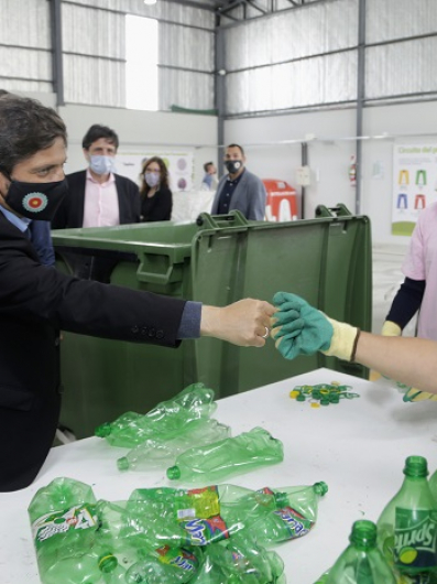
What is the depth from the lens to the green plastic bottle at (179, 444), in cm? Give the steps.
Edge pixels: (116, 467), (230, 429)
Physical size across the view ≈ 31.5 cm
Apparent size = sqrt((230 - 116)^2 + (467 - 429)^2) = 120 px
Focal length ≈ 650 px
Depth = focal length * physical size / apparent size = 650 * 31.5 / 120 = 170.6 cm
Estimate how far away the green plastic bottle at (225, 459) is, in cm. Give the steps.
Edge pixels: (166, 476), (281, 441)
Physical size across the view ≈ 30.1 cm
Apparent size = sqrt((281 - 166)^2 + (476 - 441)^2) = 120 px
Depth = focal length * physical size / apparent size = 650 * 30.1 / 120 = 163.0 cm
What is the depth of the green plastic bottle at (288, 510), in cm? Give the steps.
Edge pixels: (251, 533), (327, 484)
Physical size across the view ≈ 18.8 cm
Apparent size = sqrt((327 - 251)^2 + (533 - 484)^2) = 90 px
Depth = focal length * physical size / apparent size = 650 * 18.8 / 90 = 135.8 cm
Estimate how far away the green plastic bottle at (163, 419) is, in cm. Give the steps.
Edge pixels: (106, 442), (214, 396)
Physical size across the view ≈ 33.1 cm
Apparent size = sqrt((214 - 106)^2 + (442 - 396)^2) = 117 px
Depth = focal length * physical size / apparent size = 650 * 33.1 / 117 = 183.9 cm
